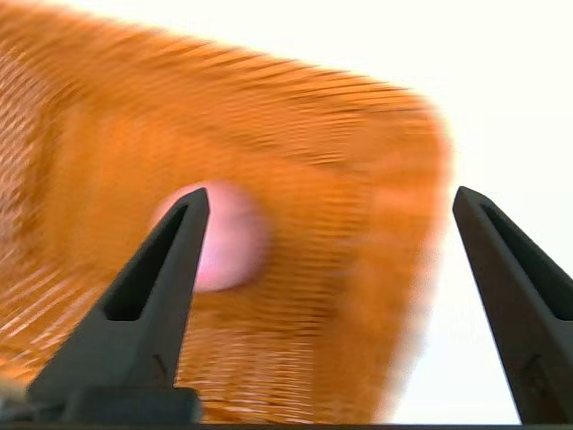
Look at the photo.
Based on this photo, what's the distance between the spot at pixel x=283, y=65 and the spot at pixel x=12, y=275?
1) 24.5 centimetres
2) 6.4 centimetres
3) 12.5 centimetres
1) 24.5 centimetres
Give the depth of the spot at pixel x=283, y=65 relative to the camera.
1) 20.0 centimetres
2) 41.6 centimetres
1) 20.0 centimetres
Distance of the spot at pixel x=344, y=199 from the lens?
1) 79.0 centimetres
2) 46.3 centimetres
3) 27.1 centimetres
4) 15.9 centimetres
3) 27.1 centimetres
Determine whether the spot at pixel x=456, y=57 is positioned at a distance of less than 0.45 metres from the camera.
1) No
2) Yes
2) Yes
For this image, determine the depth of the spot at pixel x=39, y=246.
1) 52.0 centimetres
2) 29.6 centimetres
2) 29.6 centimetres
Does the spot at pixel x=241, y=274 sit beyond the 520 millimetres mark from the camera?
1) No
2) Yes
1) No
